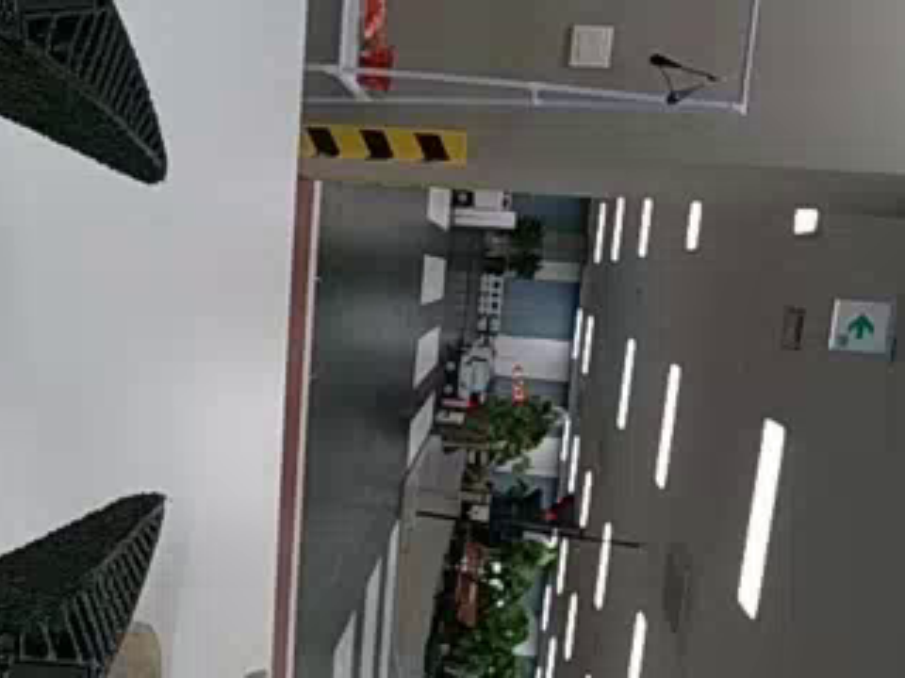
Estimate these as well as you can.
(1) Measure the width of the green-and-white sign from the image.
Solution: 0.23 meters
